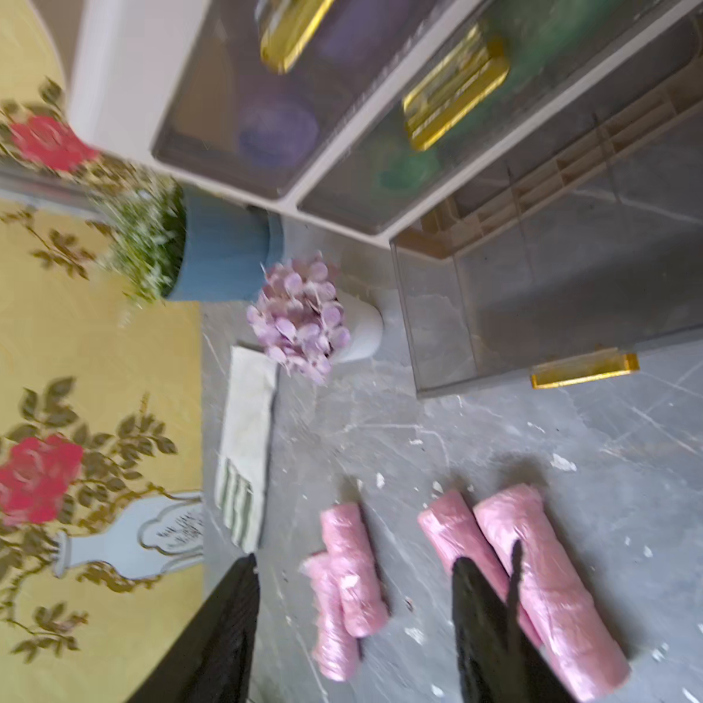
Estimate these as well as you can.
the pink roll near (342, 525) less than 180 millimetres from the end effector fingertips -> no
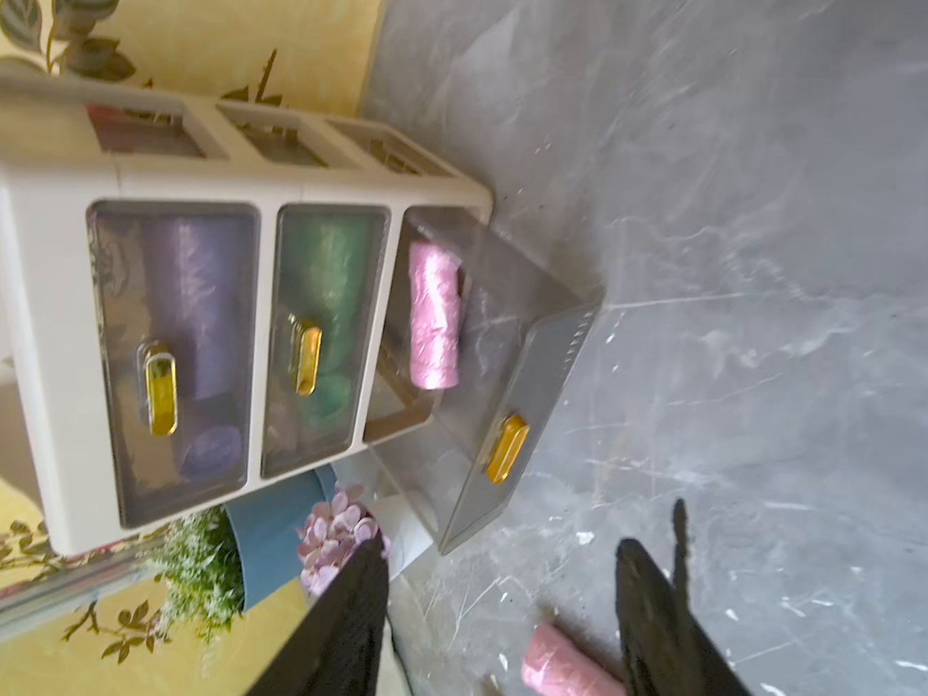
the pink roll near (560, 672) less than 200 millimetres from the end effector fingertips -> no
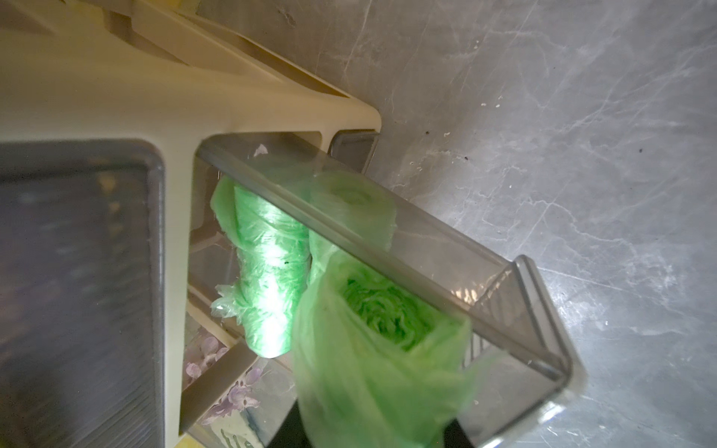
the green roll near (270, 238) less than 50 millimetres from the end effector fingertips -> no
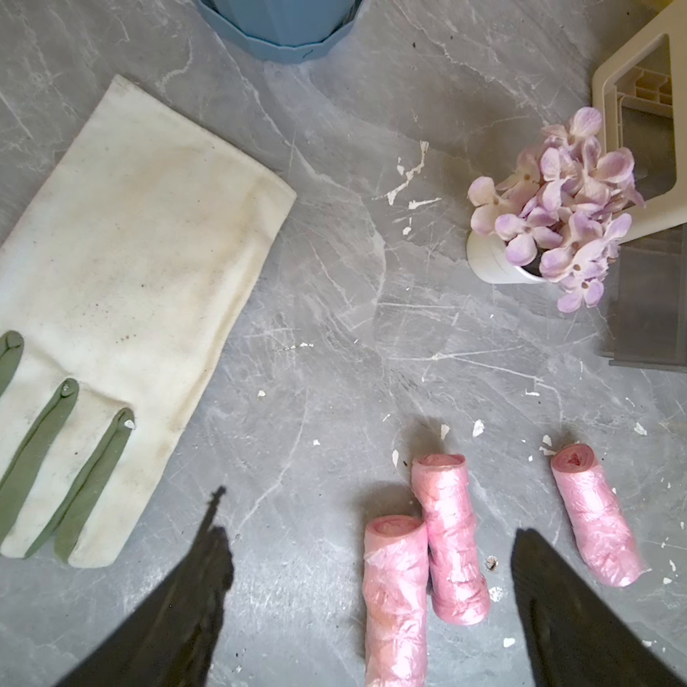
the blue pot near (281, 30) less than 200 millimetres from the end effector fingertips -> no
